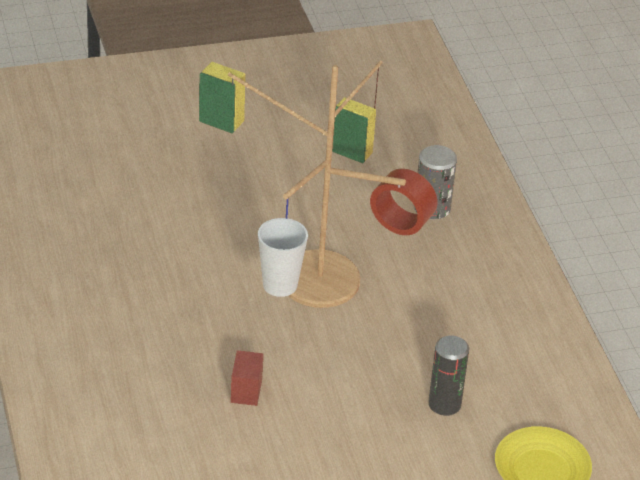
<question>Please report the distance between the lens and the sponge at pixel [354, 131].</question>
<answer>11.3 feet</answer>
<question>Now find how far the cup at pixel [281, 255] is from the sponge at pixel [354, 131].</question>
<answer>1.1 feet</answer>
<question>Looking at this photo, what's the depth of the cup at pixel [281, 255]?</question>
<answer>10.5 feet</answer>
